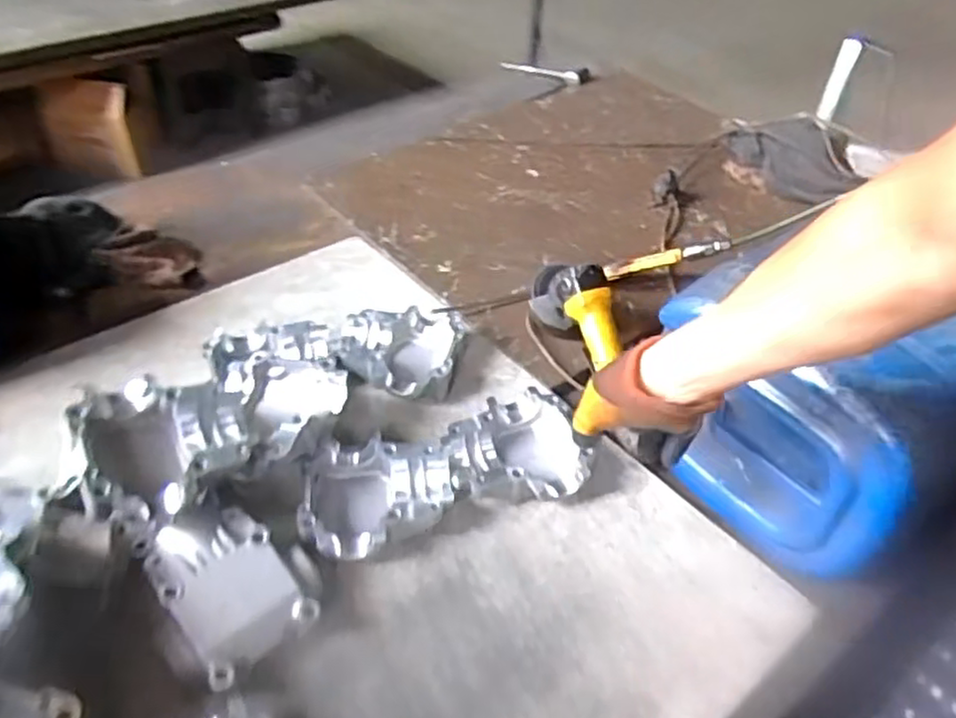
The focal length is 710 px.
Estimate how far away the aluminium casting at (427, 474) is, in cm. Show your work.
Opposite edges: (297, 526), (592, 445)
Actual span ≈ 32.0 cm
Span in the image = √((592 - 297)² + (526 - 445)²) = 306 px
Distance = focal length × actual span / span in the image = 710 × 32.0 / 306 = 74.2 cm
